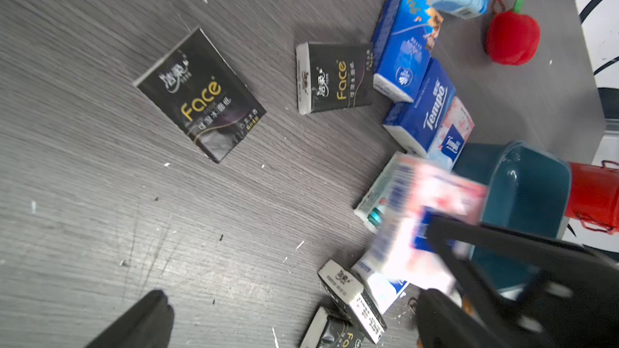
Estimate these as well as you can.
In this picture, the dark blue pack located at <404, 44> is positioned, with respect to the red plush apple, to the left.
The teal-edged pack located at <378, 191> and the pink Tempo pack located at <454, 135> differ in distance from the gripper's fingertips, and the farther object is the pink Tempo pack.
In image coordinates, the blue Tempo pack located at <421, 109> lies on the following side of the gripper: right.
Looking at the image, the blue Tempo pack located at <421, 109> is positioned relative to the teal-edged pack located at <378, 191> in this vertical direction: up.
